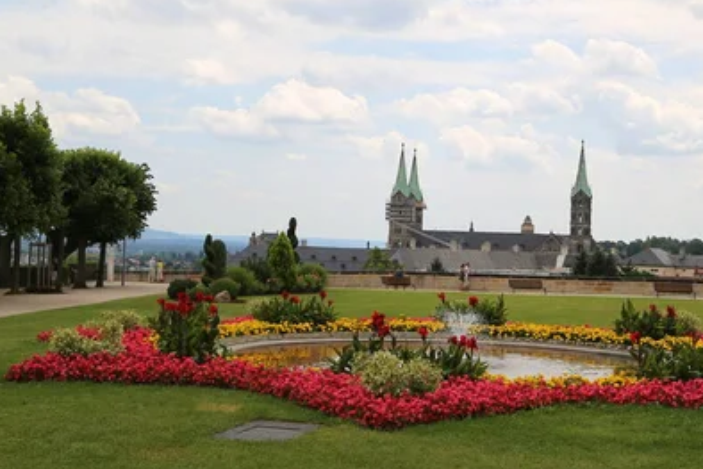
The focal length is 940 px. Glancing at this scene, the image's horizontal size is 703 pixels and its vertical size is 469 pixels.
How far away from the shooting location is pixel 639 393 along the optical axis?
12640 millimetres

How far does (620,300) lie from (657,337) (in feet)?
68.5

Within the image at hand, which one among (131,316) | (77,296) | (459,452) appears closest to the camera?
(459,452)

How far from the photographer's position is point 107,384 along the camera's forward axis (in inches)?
548

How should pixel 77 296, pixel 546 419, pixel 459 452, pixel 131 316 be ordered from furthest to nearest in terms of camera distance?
pixel 77 296, pixel 131 316, pixel 546 419, pixel 459 452

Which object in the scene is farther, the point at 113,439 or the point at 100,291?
the point at 100,291

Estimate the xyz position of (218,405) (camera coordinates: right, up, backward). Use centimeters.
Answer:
(-170, -220, -1219)

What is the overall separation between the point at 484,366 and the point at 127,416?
530 centimetres

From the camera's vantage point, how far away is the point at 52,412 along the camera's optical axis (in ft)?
37.6

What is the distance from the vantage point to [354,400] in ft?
37.3

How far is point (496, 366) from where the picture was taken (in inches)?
684

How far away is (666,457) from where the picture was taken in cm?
945

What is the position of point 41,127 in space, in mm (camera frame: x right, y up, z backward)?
(-11880, 4115, -36570)

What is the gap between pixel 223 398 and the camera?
12.8m

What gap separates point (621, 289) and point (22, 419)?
40726 millimetres

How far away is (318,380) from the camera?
41.7 ft

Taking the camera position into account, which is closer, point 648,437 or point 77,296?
point 648,437

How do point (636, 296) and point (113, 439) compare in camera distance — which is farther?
point (636, 296)

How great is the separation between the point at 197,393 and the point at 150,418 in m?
2.00

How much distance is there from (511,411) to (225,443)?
12.6 ft

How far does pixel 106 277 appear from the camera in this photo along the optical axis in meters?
61.0

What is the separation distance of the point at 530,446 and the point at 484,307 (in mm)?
12916

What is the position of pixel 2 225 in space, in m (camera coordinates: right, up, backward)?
(-12.91, 0.33, -35.36)
